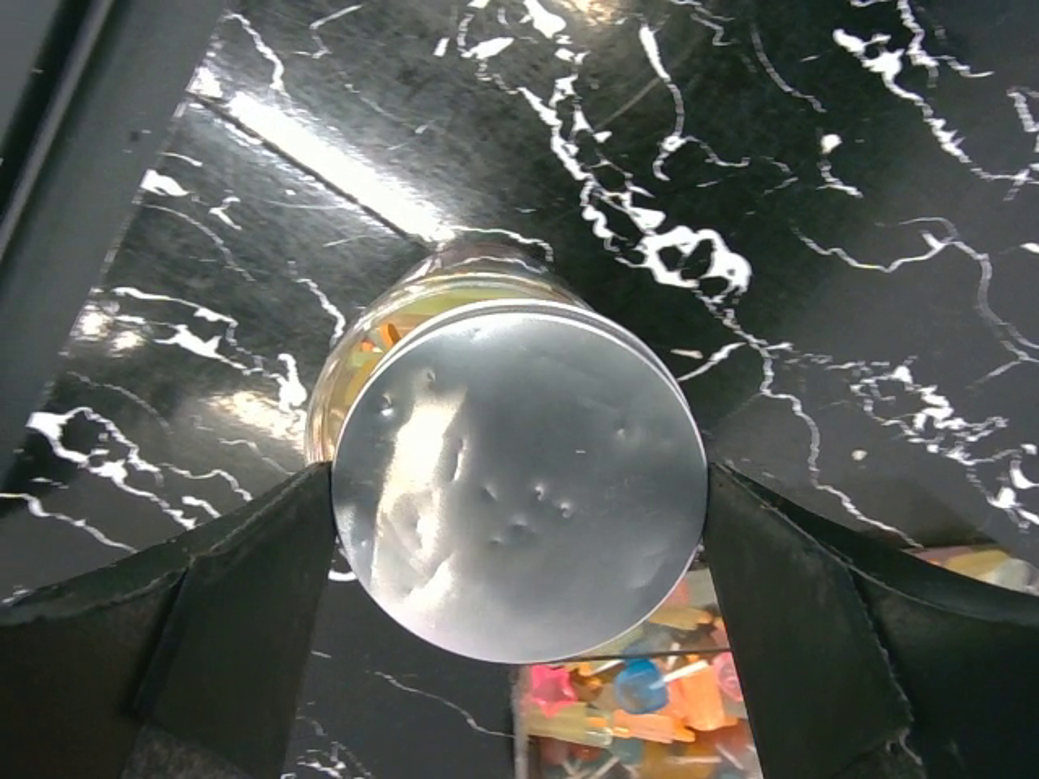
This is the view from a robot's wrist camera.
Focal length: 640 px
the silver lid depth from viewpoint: 14cm
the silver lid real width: 8cm
